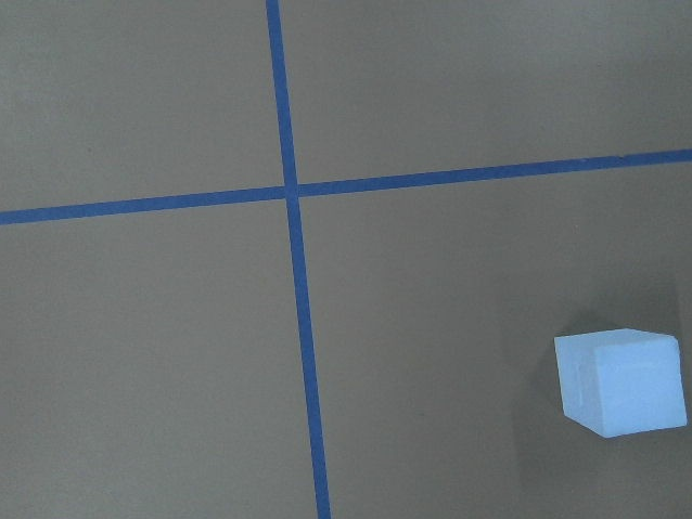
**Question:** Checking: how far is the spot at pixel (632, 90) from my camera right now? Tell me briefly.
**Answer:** Close to 40.5 centimetres.

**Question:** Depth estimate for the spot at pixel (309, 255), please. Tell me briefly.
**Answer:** 38.7 centimetres or so.

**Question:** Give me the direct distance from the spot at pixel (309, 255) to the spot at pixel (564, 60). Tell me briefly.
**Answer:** It's about 25.7 centimetres.

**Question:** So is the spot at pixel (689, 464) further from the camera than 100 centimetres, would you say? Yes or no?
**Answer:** No.

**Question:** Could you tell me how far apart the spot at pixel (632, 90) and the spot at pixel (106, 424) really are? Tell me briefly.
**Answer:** Close to 48.6 centimetres.

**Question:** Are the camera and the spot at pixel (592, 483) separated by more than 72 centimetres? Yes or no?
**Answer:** No.

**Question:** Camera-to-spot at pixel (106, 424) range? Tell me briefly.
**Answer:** Approximately 37.6 centimetres.

